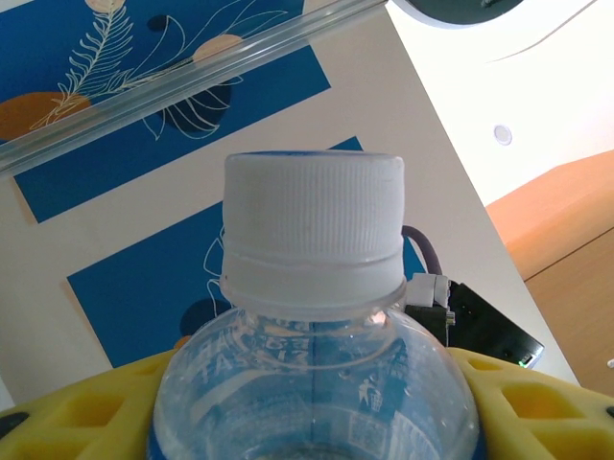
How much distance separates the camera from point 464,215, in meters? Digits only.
0.794
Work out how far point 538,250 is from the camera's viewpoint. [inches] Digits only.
39.9
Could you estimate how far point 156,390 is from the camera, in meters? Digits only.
0.074
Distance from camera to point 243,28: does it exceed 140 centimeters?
no
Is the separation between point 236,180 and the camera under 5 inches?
yes
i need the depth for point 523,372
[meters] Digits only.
0.075
